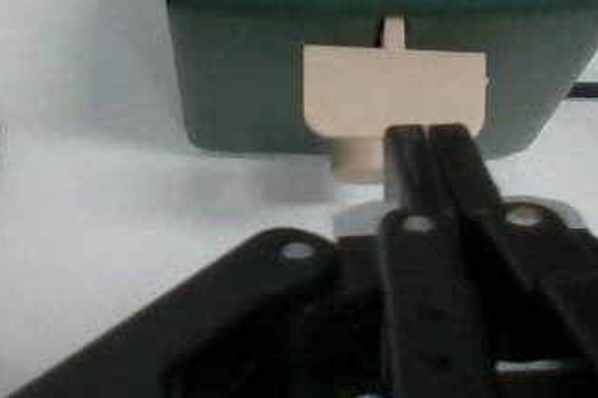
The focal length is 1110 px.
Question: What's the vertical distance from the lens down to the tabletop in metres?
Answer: 0.420 metres

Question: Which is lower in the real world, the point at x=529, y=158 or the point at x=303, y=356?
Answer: the point at x=529, y=158

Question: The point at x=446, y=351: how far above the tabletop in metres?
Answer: 0.305 metres

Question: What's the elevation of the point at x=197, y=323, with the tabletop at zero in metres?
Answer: 0.291 metres

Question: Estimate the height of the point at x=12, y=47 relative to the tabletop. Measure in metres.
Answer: 0.000 metres

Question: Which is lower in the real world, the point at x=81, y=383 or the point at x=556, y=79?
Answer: the point at x=556, y=79

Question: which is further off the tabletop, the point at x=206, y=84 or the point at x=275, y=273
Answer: the point at x=275, y=273

